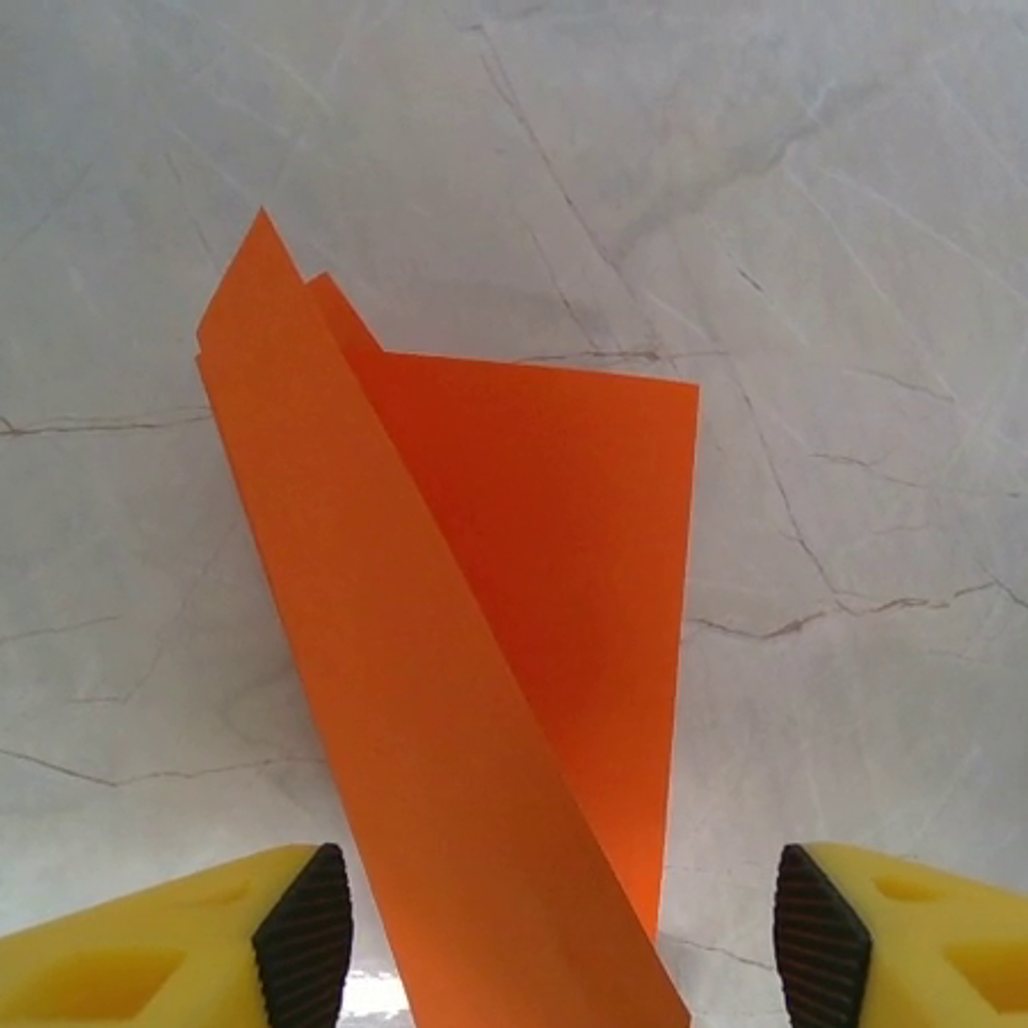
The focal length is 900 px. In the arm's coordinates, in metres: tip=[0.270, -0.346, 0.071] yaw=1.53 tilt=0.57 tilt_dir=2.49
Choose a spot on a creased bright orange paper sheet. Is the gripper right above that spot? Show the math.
Creased bright orange paper sheet: at (471, 524)
Where the gripper would land: (444, 778)
Offset right in the picture ≈ 0.002 m
Offset up in the picture ≈ 0.039 m
Picture right, in the arm's axes = (cos(yaw), sin(yaw)) = (cos(1.53), sin(1.53)) = (0.041, 0.999)
Picture up, in the arm's axes = (-sin(yaw), cos(yaw)) = (-0.999, 0.041)
Move = offset right * picture right + offset up * picture up = 0.002 * (0.041, 0.999) + 0.039 * (-0.999, 0.041) = (-0.039, 0.004) m
New position = tip + move = (0.270, -0.346) + (-0.039, 0.004) = (0.231, -0.342) m
Distance to move = sqrt((-0.039)^2 + 0.004^2) = 0.039 m
Lined up (within 0.02 m)? 0.039 >= 0.02, so no
